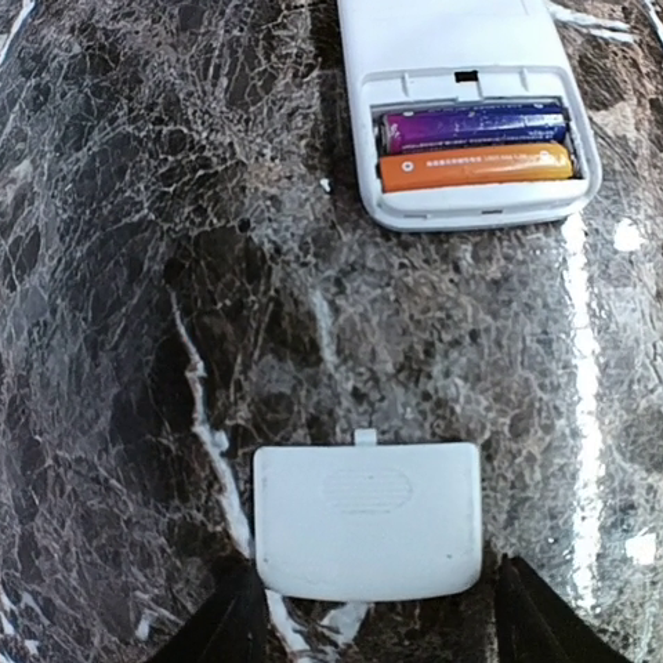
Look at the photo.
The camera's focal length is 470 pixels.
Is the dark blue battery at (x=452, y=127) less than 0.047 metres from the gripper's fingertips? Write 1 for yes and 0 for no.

0

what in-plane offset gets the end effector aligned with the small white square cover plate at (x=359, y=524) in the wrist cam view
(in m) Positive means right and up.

-0.005, 0.013

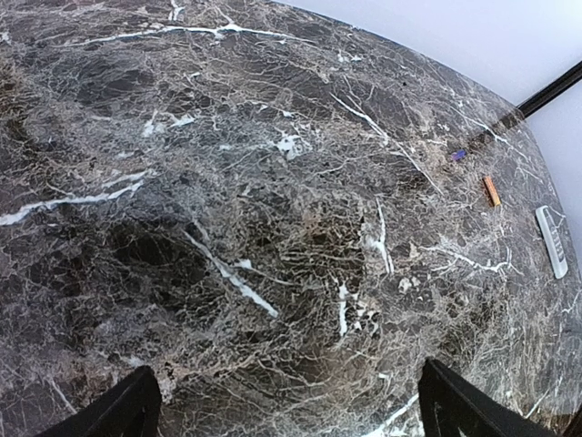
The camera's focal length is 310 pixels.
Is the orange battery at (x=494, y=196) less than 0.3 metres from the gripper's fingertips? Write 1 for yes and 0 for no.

0

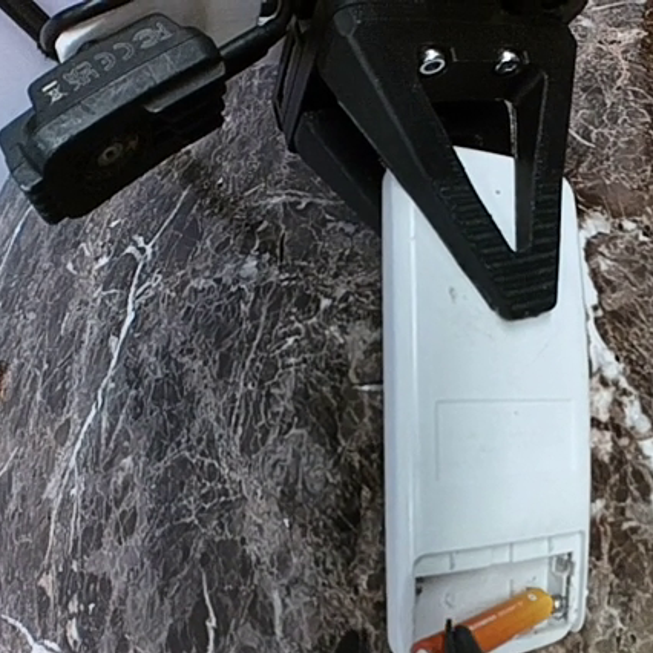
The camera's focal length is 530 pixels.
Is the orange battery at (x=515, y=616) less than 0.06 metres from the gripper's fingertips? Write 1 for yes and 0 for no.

1

